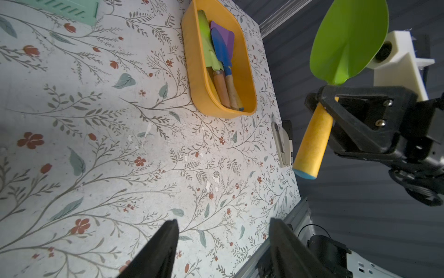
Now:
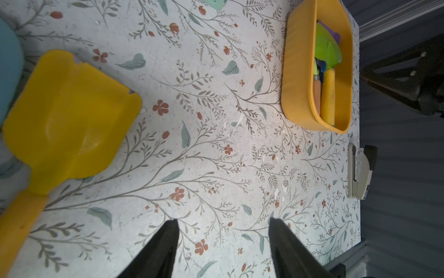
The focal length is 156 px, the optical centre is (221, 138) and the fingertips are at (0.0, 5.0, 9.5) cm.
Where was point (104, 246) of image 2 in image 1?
out of view
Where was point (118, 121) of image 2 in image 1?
out of view
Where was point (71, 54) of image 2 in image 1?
out of view
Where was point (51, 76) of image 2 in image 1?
out of view
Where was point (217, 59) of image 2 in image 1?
[104, 75]
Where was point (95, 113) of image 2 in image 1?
out of view
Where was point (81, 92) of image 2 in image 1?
out of view
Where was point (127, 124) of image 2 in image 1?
out of view
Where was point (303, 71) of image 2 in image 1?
[199, 69]
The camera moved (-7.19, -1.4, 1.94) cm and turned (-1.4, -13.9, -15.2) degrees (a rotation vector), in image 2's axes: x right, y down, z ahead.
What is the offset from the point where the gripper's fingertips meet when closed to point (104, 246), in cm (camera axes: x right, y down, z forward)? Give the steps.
Same point in image 1: out of view, so can't triangulate
Depth ≈ 14.1 cm
Right of the camera ≈ -10.6 cm
Down from the camera ≈ 9.1 cm
Offset = (right, down, depth) - fingertips = (-10.6, 9.1, 14.1) - (0.0, 5.0, 9.5) = (-10.6, 4.1, 4.6) cm
Between the fingers? no
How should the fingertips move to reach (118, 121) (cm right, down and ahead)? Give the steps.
Same point in image 1: out of view, so can't triangulate
Depth ≈ 14.1 cm
Right of the camera = (x - centre x) × depth / focal length = (118 - 221) × 14.1 / 156 = -9.3 cm
Down from the camera = (y - centre y) × depth / focal length = (121 - 138) × 14.1 / 156 = -1.5 cm
Offset = (right, down, depth) - fingertips = (-9.3, -1.5, 14.1) - (0.0, 5.0, 9.5) = (-9.3, -6.5, 4.6) cm
Between the fingers? no
